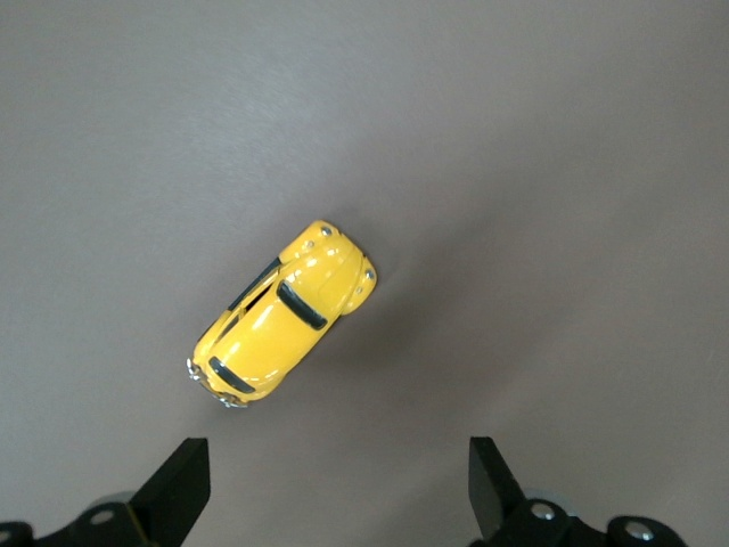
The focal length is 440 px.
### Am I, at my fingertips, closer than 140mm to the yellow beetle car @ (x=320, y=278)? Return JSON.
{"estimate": true}

